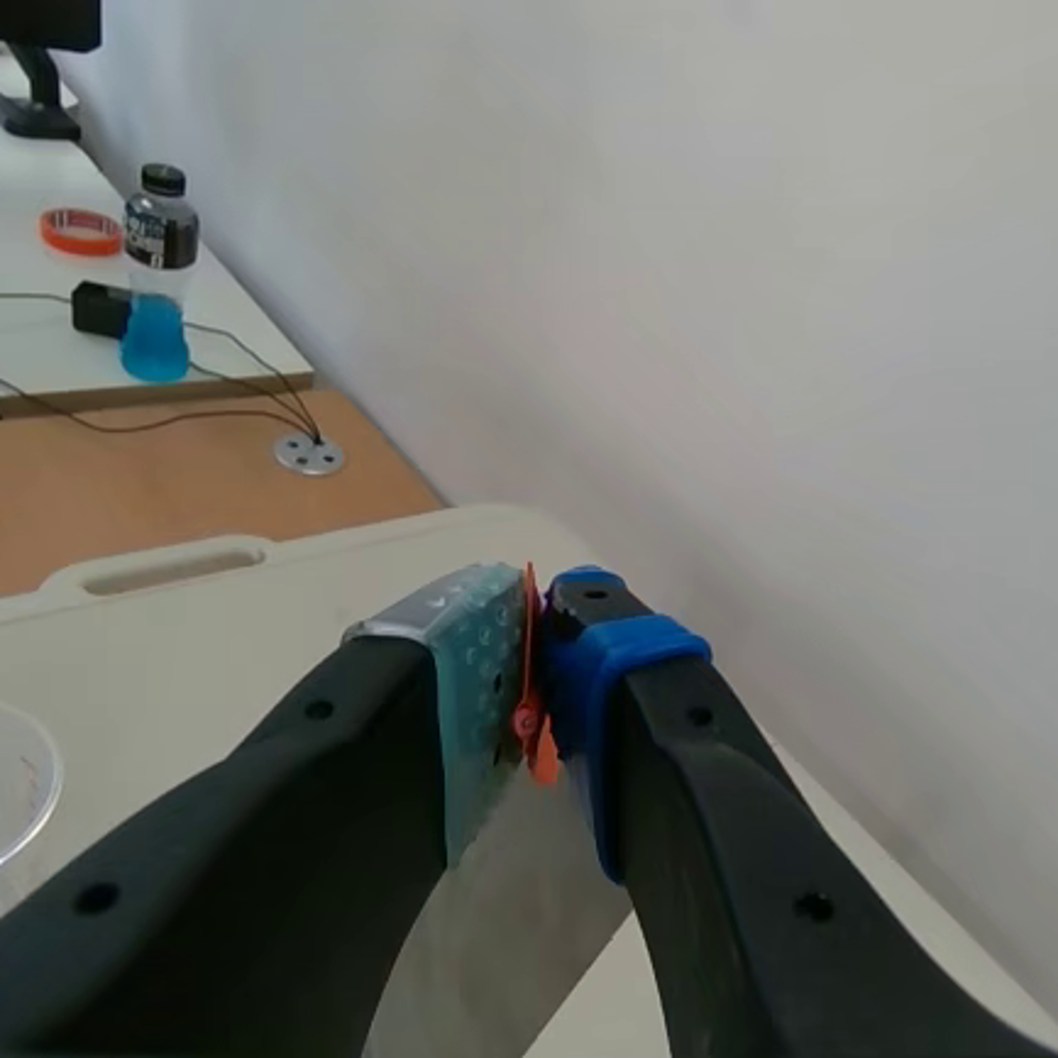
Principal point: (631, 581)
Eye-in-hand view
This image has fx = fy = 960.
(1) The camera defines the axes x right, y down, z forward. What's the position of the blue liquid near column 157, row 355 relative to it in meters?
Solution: (-0.505, -0.239, 1.013)
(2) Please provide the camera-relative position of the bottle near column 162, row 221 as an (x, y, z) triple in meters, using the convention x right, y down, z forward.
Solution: (-0.452, -0.346, 0.914)
